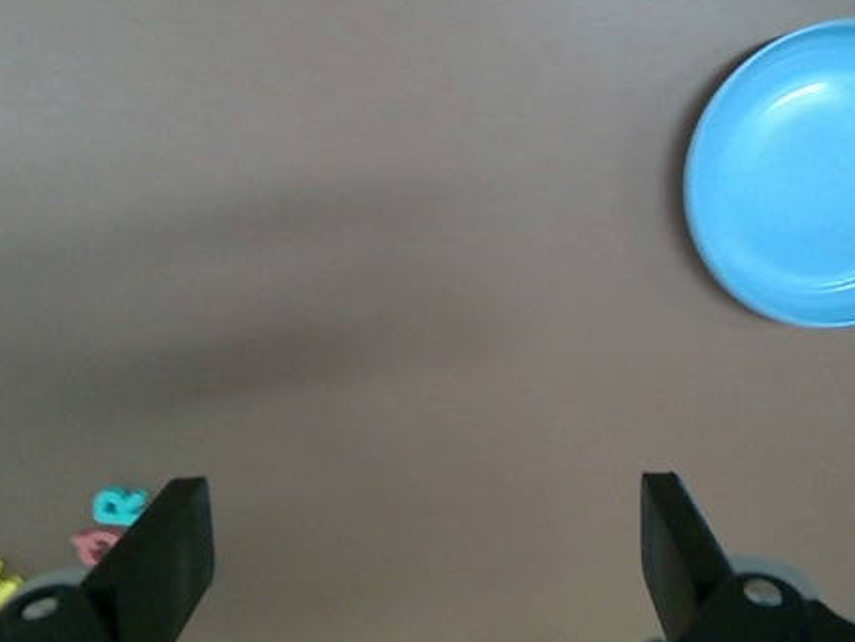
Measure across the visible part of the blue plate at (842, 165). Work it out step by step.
Physical size ≈ 19.6 cm
Edge pixels: (841, 21), (841, 325)
Apparent size = 325 - 21 = 304 px
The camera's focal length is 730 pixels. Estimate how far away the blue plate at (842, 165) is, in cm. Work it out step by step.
Depth = focal length · physical size / apparent size = 730 · 19.6 / 304 = 47.1 cm
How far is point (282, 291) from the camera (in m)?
0.49
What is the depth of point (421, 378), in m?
0.51
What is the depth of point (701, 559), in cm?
11.5
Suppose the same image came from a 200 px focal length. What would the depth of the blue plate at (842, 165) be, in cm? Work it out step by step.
Depth = focal length · physical size / apparent size = 200 · 19.6 / 304 = 12.9 cm
